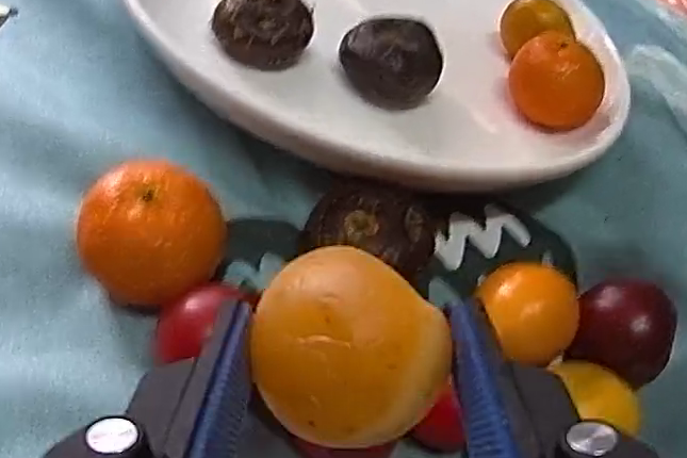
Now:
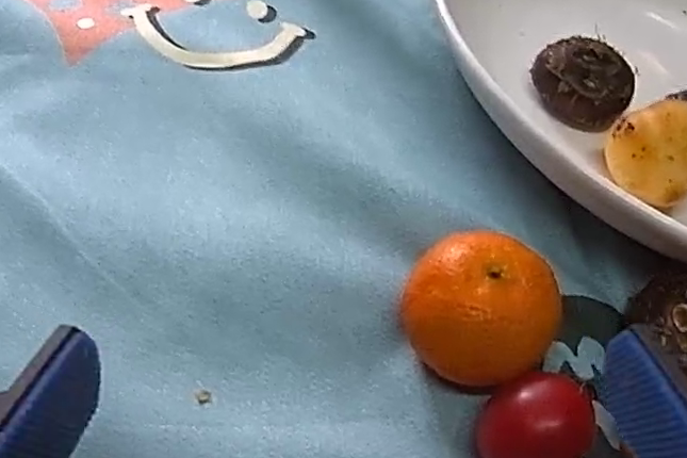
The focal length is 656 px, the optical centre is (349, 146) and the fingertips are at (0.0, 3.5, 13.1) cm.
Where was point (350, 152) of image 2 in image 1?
[38, 109]
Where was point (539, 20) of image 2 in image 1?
out of view
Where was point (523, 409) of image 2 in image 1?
[191, 320]
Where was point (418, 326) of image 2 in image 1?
[88, 253]
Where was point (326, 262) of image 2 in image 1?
[15, 209]
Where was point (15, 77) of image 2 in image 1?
out of view
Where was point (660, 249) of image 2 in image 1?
[336, 168]
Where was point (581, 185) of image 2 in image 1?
[251, 118]
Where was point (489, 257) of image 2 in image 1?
[141, 181]
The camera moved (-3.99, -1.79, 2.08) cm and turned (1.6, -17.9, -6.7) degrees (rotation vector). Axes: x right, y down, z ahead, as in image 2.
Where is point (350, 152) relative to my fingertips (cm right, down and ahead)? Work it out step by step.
Same point in image 1: (38, 109)
Lens distortion: too large to triangulate
Depth by eye ≈ 23.2 cm
Right of the camera = (x - centre x) × depth / focal length = (350 - 349) × 23.2 / 656 = 0.0 cm
Down from the camera = (y - centre y) × depth / focal length = (152 - 146) × 23.2 / 656 = 0.2 cm
Offset = (right, down, depth) - fingertips = (0.0, 0.2, 23.2) - (0.0, 3.5, 13.1) = (0.0, -3.3, 10.1) cm
Is that point where the fingertips would close? no
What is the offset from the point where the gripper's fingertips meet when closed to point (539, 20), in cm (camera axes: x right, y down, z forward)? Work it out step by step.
Same point in image 1: out of view, so can't triangulate
Depth by eye ≈ 30.8 cm
Right of the camera ≈ 9.3 cm
Down from the camera ≈ -6.2 cm
Offset = (right, down, depth) - fingertips = (9.3, -6.2, 30.8) - (0.0, 3.5, 13.1) = (9.3, -9.7, 17.7) cm
Is that point where the fingertips would close? no
